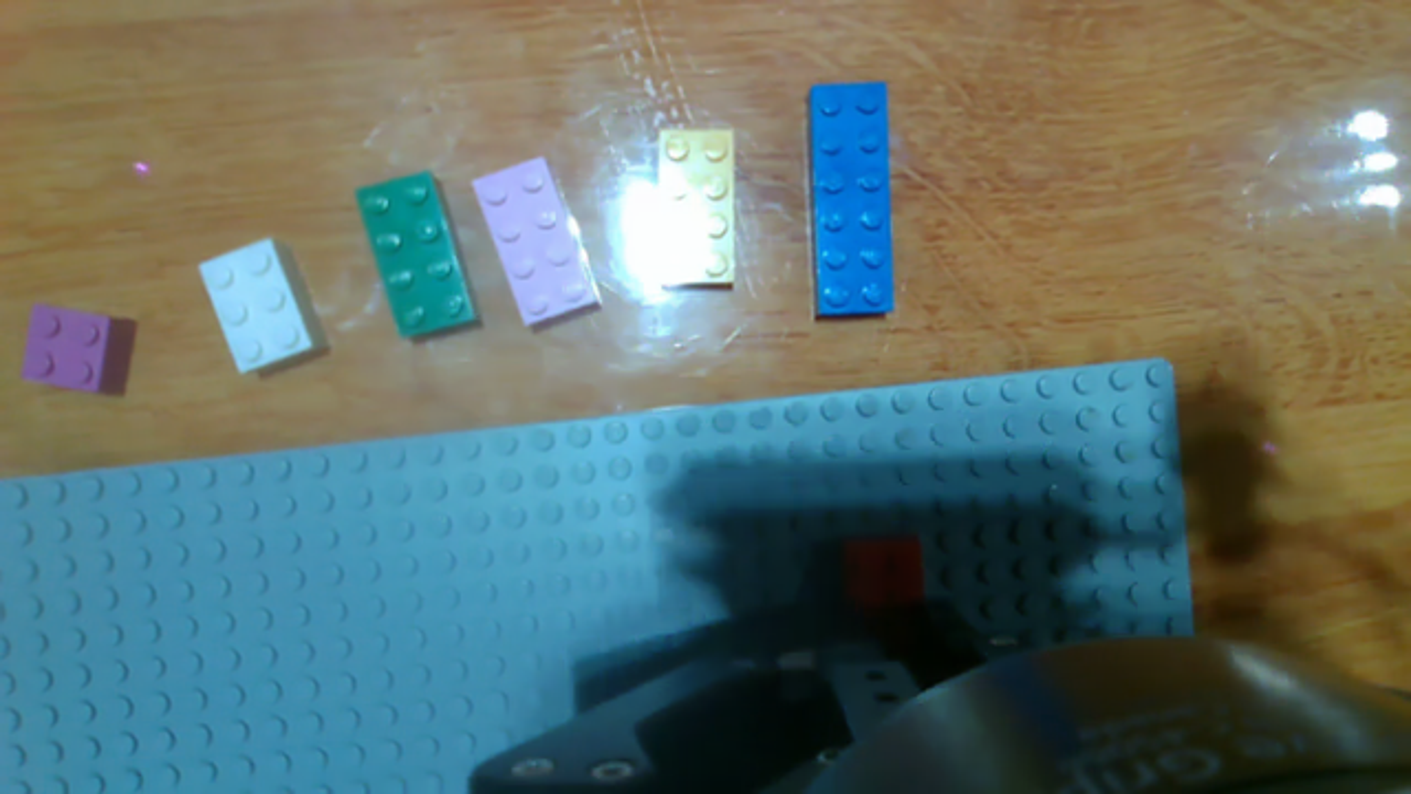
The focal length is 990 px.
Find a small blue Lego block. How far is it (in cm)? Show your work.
Location: (849, 177)
Edge pixels: (847, 85), (855, 315)
Span in the image = sqrt((855 - 847)**2 + (315 - 85)**2) = 230 px
True span ~ 4.9 cm
Distance = focal length * true span / span in the image = 990 * 4.9 / 230 = 21.1 cm
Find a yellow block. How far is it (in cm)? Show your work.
Location: (693, 153)
Edge pixels: (696, 131), (696, 283)
Span in the image = 283 - 131 = 152 px
True span ~ 3.2 cm
Distance = focal length * true span / span in the image = 990 * 3.2 / 152 = 20.8 cm
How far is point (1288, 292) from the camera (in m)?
0.23
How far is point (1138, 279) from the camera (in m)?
0.23
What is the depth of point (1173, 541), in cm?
19.9
